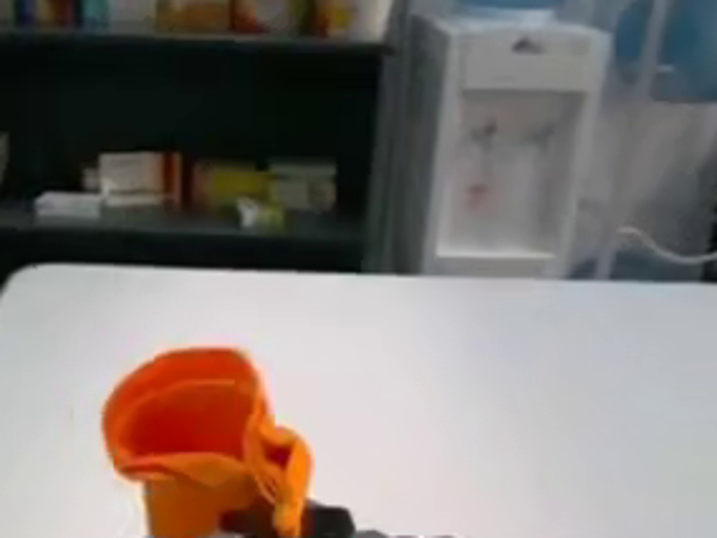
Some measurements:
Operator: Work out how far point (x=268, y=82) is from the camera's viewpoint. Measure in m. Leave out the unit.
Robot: 1.85
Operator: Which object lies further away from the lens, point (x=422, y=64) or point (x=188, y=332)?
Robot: point (x=422, y=64)
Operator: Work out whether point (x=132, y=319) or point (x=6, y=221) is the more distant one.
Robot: point (x=6, y=221)
